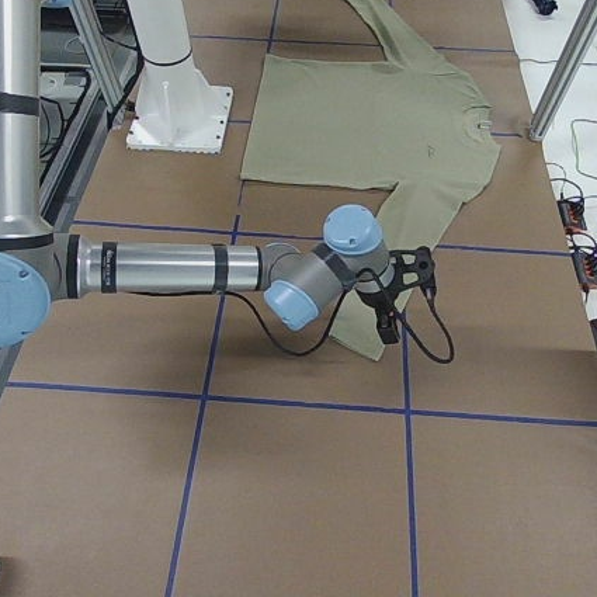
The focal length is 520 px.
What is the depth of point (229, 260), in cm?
80.8
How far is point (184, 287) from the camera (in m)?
0.796
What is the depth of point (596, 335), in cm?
113.9
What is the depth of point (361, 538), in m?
0.883
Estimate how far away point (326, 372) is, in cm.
105.4
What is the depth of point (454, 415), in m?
1.004
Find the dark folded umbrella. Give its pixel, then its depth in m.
(544, 3), 1.970 m
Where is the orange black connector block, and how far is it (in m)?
(573, 217), 1.376 m
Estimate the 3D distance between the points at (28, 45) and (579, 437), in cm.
108.2
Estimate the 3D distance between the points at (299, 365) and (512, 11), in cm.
169.8
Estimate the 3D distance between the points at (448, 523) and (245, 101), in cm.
118.8
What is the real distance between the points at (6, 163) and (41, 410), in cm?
62.5
